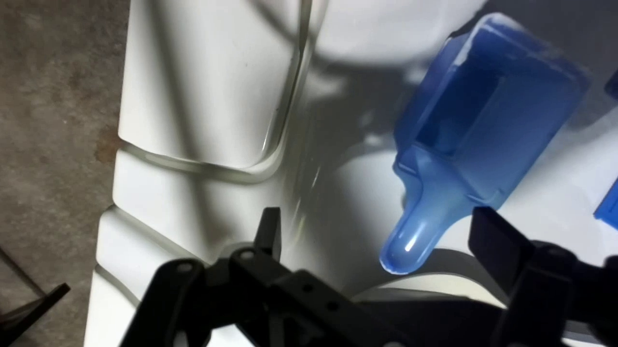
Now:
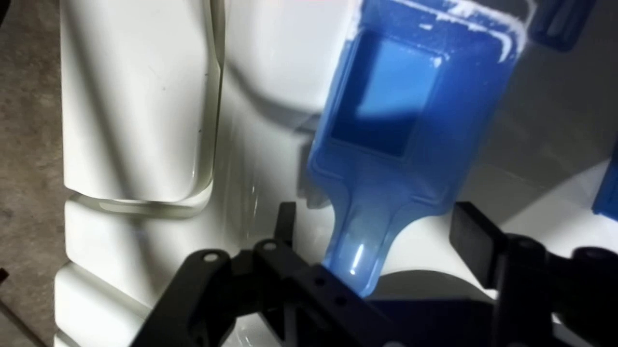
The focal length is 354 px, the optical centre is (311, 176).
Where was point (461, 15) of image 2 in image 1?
[548, 57]
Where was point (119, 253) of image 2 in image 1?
[173, 205]
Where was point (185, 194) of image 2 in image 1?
[253, 162]
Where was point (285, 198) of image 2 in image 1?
[346, 178]
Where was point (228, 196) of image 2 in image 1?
[294, 170]
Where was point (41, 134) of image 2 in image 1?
[26, 58]
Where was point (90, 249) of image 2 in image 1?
[140, 198]
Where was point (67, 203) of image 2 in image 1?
[119, 153]
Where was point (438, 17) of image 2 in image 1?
[528, 54]
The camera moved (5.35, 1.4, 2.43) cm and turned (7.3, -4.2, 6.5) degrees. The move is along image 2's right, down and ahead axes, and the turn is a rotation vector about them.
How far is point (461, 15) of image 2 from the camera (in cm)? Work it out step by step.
In image 1: (548, 57)
Lens distortion: small
With the camera's turn undone = (548, 57) rotated by (-7.3, 4.2, -6.5) degrees = (564, 73)
Disparity in x = 564 - 461 = 103 px
Pixels from centre = 564 - 311 = 253 px
Depth = (focal length * move right - pixels from centre * move ahead) / disparity = (354 * 5.35 - 253 * 2.43) / 103 = (1893.9 - 614.79) / 103 = 1279.11 / 103 = 12.4 cm
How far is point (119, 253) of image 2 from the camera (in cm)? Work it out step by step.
In image 1: (173, 205)
Lens distortion: small
With the camera's turn undone = (173, 205) rotated by (-7.3, 4.2, -6.5) degrees = (206, 264)
Disparity in x = 206 - 119 = 87 px
Pixels from centre = 206 - 311 = -105 px
Depth = (focal length * move right - pixels from centre * move ahead) / disparity = (354 * 5.35 - (-105) * 2.43) / 87 = (1893.9 - (-255.15)) / 87 = 2149.05 / 87 = 24.7 cm
